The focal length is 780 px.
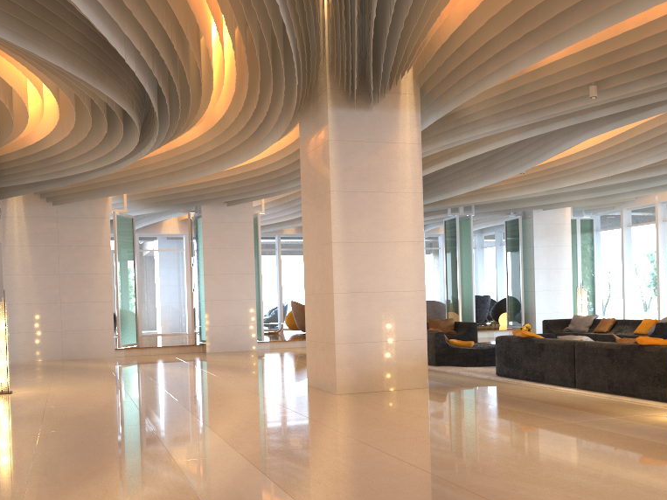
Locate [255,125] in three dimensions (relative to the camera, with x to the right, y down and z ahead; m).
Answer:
(-1.12, -1.79, 11.45)

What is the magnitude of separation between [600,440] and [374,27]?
19.9ft

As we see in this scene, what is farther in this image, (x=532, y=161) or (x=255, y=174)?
(x=255, y=174)

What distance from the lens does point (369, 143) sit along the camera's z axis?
980cm

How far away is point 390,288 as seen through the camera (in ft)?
32.0

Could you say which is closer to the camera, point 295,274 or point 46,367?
point 46,367

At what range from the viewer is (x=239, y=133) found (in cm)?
1244

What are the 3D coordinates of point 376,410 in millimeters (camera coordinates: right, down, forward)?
(447, 1673, 7978)

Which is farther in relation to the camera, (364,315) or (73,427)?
(364,315)

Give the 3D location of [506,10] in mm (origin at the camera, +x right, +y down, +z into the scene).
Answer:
(1672, -2304, 7660)

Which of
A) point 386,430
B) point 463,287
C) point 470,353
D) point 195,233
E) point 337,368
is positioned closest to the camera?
point 386,430

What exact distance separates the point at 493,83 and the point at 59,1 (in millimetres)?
4524

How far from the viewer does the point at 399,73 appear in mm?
9510

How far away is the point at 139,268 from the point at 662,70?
19620 mm

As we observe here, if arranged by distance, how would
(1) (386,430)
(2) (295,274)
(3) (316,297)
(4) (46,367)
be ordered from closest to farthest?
(1) (386,430) < (3) (316,297) < (4) (46,367) < (2) (295,274)

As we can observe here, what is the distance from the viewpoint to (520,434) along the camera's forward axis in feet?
20.7

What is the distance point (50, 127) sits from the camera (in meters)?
12.4

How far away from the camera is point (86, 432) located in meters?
7.19

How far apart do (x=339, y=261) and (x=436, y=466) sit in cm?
460

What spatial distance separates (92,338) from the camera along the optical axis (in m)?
17.9

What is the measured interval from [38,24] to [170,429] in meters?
3.85

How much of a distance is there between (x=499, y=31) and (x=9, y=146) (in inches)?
375

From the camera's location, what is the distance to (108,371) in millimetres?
14141
